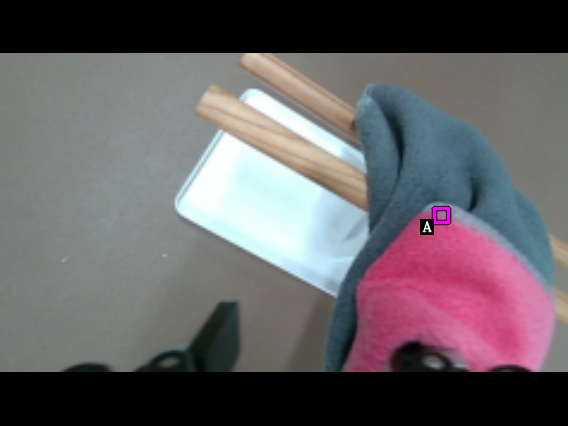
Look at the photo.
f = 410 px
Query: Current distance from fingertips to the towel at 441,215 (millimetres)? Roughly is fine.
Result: Roughly 66 millimetres.
